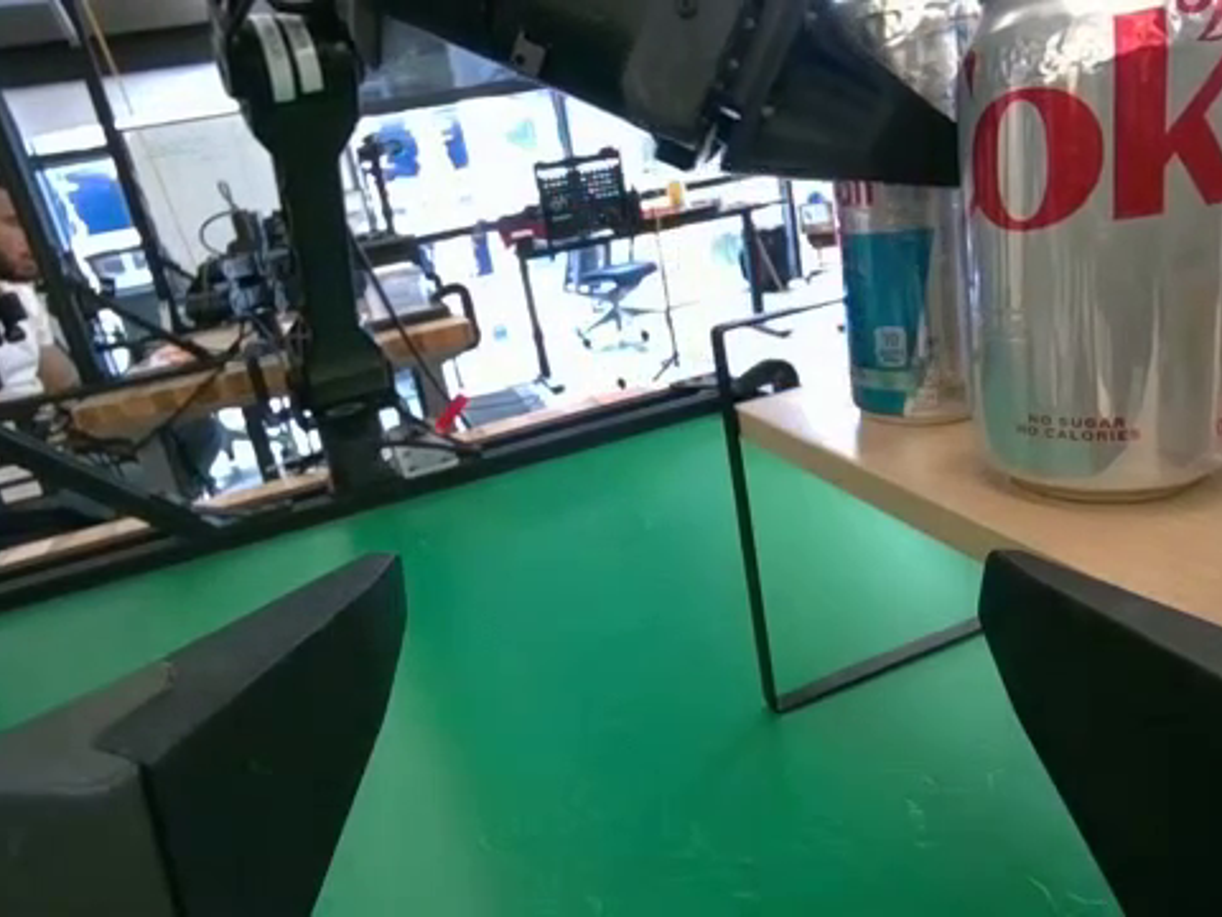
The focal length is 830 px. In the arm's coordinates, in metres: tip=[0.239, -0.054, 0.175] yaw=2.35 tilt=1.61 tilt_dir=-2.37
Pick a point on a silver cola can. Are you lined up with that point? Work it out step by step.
Silver cola can: pixel (1116, 138)
Where the gripper would land if lowered straight down: below the image
Error right in the image ≈ 0.096 m
Error up in the image ≈ 0.082 m
Image right, in the arm's axes = (cos(yaw), sin(yaw)) = (cos(2.35), sin(2.35)) = (-0.703, 0.711)
Image up, in the arm's axes = (-sin(yaw), cos(yaw)) = (-0.711, -0.703)
Move = error right * image right + error up * image up = 0.096 * (-0.703, 0.711) + 0.082 * (-0.711, -0.703) = (-0.126, 0.011) m
New position = tip + move = (0.239, -0.054) + (-0.126, 0.011) = (0.113, -0.043) m
Distance to move = sqrt((-0.126)^2 + 0.011^2) = 0.126 m
Lined up (within 0.02 m)? 0.126 >= 0.02, so no
